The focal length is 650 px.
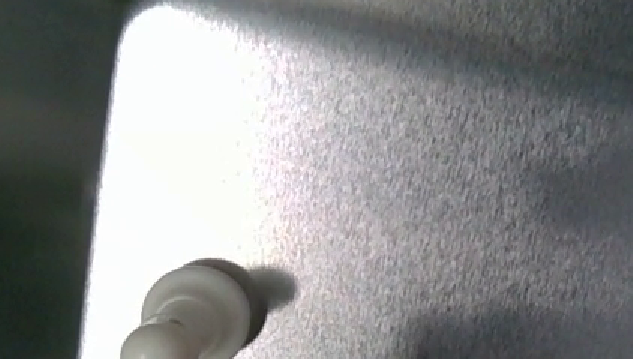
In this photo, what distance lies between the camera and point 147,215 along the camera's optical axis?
102mm

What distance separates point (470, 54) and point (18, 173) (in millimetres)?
70

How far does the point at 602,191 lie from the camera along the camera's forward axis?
94mm

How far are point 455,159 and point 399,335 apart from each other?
29 millimetres

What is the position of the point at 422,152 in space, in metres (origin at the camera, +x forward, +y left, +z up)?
(0.097, -0.016, 0.004)

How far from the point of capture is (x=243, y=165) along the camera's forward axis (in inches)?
3.93

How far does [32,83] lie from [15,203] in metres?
0.018

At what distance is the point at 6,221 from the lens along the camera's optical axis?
0.342 feet

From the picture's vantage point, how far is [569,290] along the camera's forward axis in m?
0.096

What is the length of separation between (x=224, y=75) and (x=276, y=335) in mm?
40

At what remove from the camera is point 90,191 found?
0.103 m

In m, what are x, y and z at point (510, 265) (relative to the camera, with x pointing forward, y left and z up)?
(0.096, -0.030, -0.013)

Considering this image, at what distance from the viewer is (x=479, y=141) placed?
96mm

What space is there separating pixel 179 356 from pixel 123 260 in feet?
0.091

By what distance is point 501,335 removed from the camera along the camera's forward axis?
3.83 inches

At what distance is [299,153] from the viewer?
0.099m

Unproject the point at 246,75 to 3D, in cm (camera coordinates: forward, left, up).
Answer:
(9.9, 1.0, 1.5)

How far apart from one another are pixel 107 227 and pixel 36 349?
2.3 centimetres
